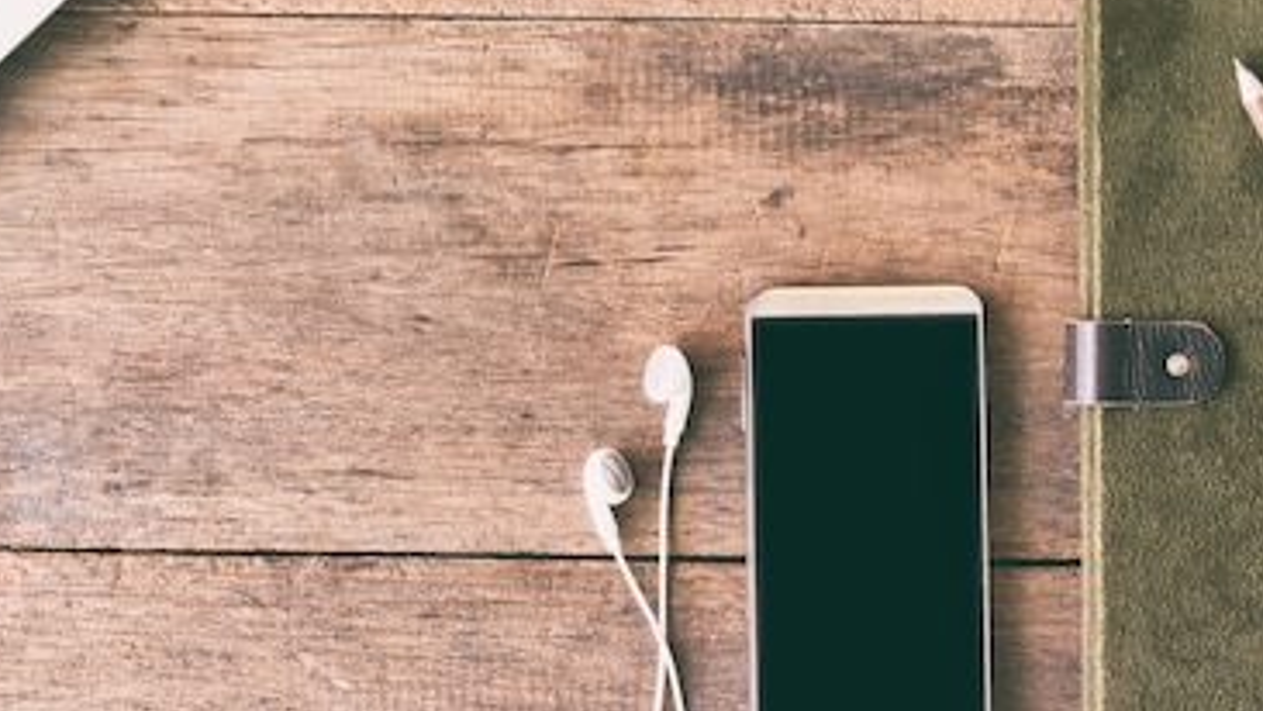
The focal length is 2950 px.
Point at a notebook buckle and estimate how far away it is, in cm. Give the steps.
Pixel: (1143, 364)
Opposite edges: (1068, 367), (1223, 364)
Size in pixels = sqrt((1223 - 1068)^2 + (367 - 364)^2) = 155 px
Actual size: about 4.3 cm
Distance from the camera = focal length * actual size / size in pixels = 2950 * 4.3 / 155 = 81.8 cm
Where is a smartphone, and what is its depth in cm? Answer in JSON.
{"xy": [867, 533], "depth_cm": 82.7}
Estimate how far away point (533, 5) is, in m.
0.845
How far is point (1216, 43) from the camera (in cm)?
82.3
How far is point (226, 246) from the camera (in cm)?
84.4
